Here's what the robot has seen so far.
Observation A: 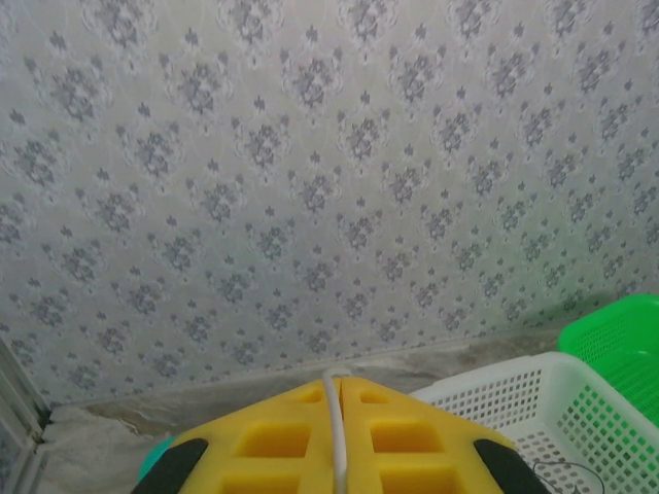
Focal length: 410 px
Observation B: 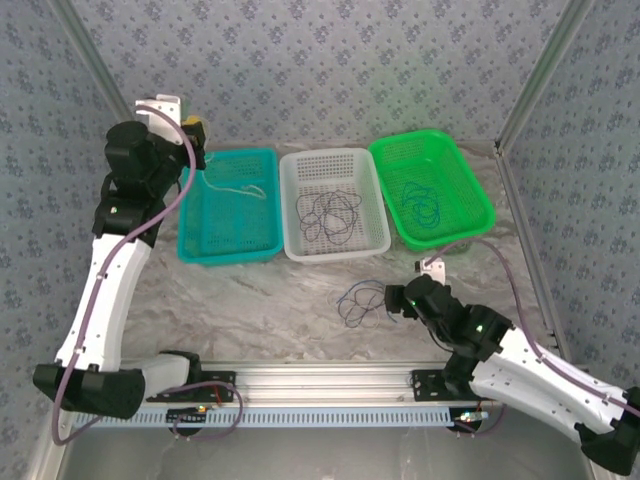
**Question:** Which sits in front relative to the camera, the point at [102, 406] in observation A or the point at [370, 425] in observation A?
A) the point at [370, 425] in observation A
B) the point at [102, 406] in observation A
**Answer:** A

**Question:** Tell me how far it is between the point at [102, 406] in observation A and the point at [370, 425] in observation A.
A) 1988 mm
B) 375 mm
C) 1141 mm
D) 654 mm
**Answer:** D

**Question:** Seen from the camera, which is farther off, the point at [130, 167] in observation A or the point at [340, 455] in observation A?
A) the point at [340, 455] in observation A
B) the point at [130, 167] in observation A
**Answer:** B

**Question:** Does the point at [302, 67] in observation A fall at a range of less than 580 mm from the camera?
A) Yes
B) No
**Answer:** A

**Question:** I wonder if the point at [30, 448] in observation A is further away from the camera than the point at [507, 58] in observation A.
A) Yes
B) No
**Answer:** A

